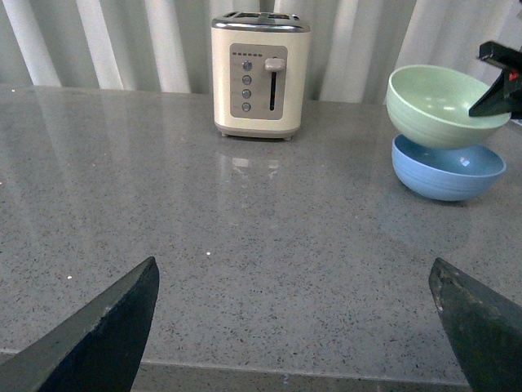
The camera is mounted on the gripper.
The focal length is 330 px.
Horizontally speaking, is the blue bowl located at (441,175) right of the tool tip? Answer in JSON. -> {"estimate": true}
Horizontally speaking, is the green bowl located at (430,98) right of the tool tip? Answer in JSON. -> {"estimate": true}
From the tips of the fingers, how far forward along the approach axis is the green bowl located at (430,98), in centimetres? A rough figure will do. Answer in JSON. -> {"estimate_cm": 37}
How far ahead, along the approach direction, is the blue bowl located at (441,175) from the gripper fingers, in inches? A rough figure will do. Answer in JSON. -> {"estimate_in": 10}
